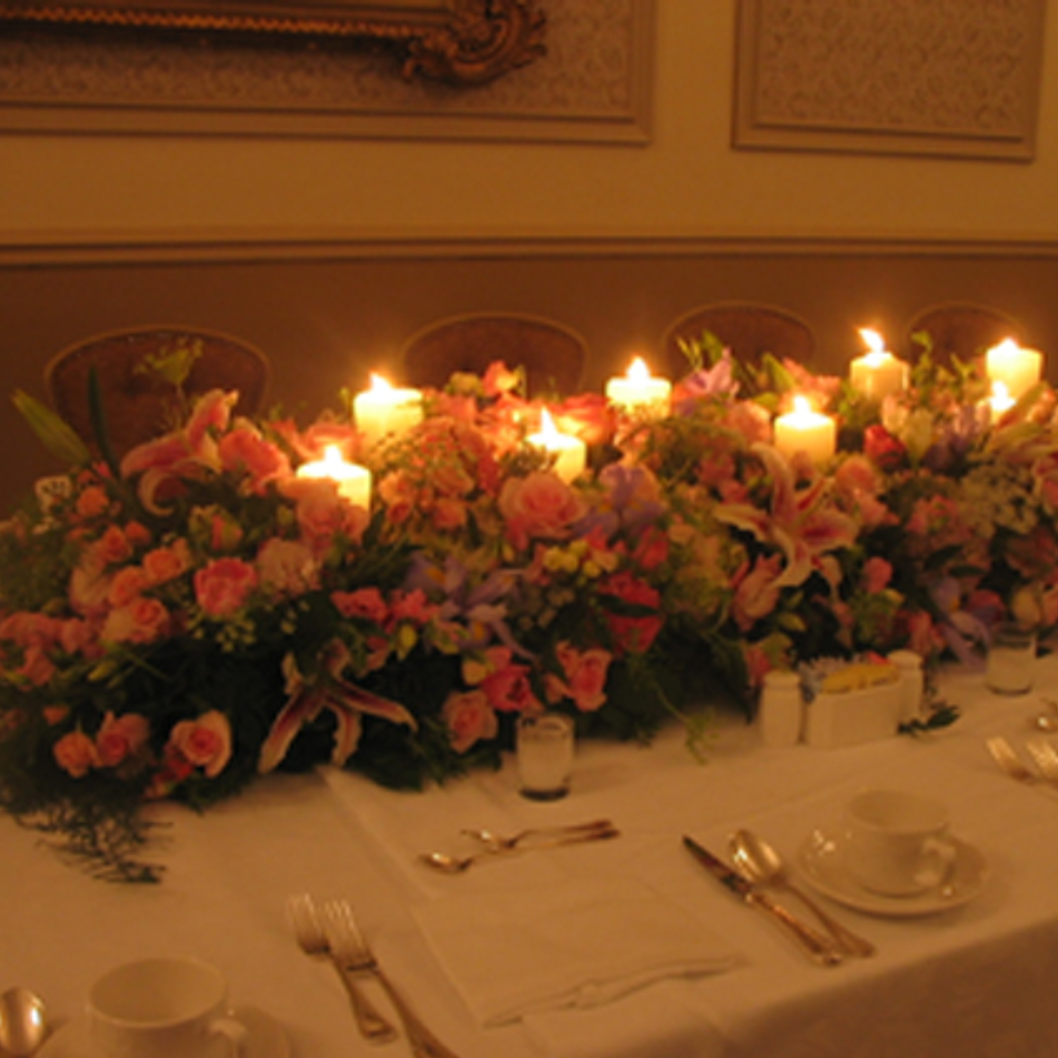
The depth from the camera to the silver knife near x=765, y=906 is 159.7 cm.
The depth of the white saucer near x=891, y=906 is 157.3 cm.
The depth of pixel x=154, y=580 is 175.3 cm.
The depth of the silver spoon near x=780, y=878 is 163.8 cm.
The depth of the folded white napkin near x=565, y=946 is 152.1 cm.
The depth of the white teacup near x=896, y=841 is 158.4 cm.
